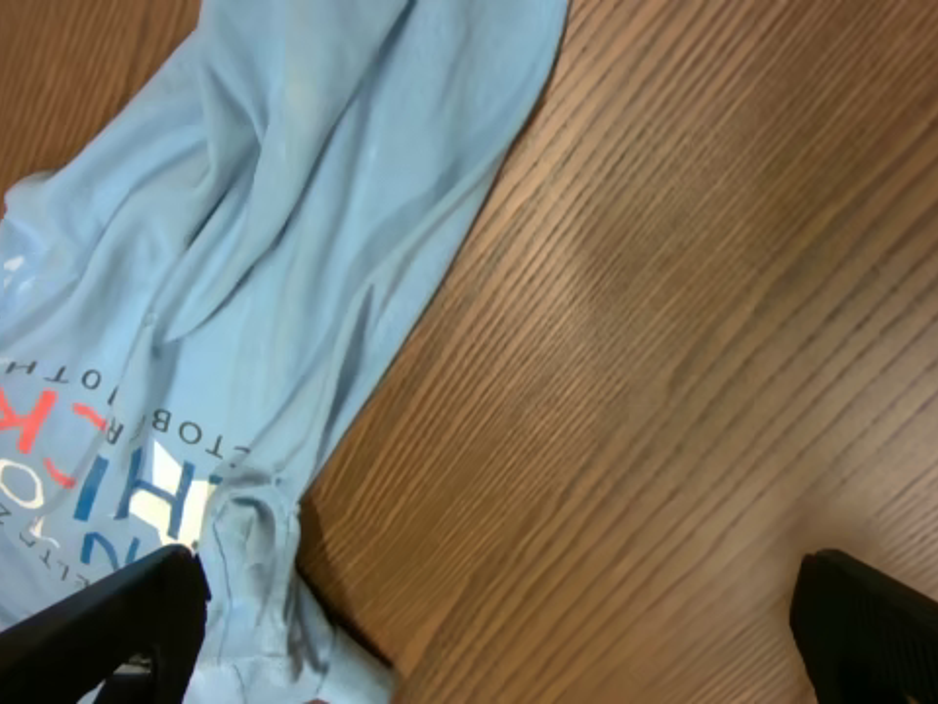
Q: Is the cloth at (127, 380) less than 24 cm from the gripper's fingertips?
(A) Yes (B) No
A: (B)
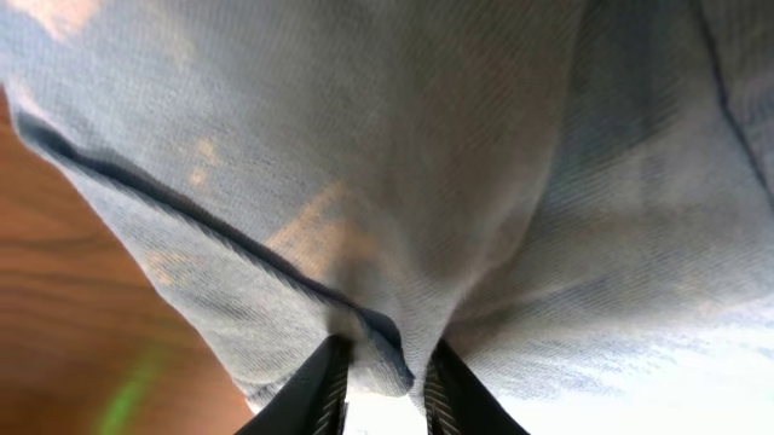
Q: Is the cloth at (399, 174) less than 8.4 cm from the gripper's fingertips?
(A) Yes (B) No
A: (A)
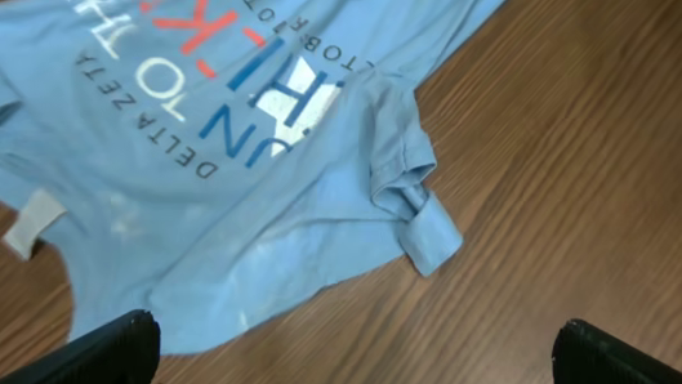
Q: Is the cloth at (179, 90) less than 50 cm from the gripper's fingertips?
(A) No (B) Yes
A: (B)
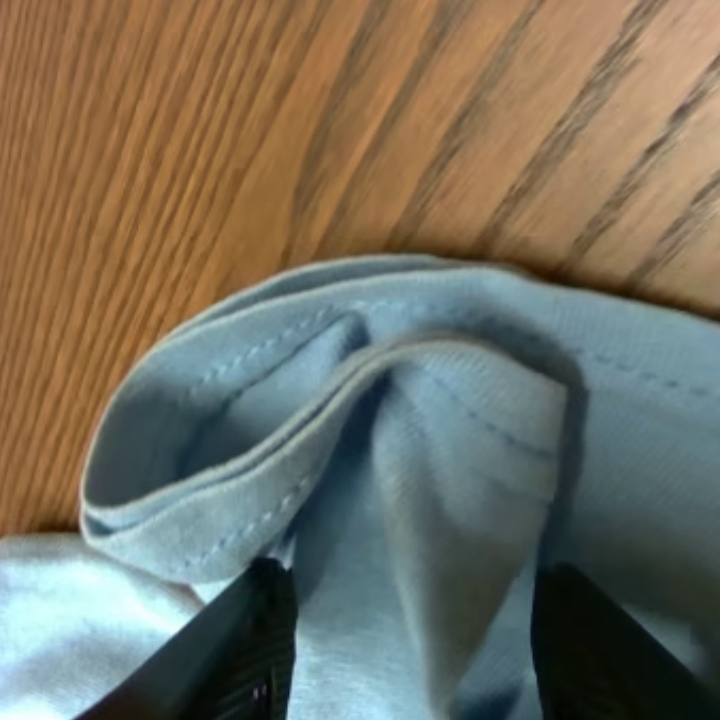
Q: Is the cloth at (456, 422) less than 6 cm from the gripper's fingertips?
(A) No (B) Yes
A: (B)
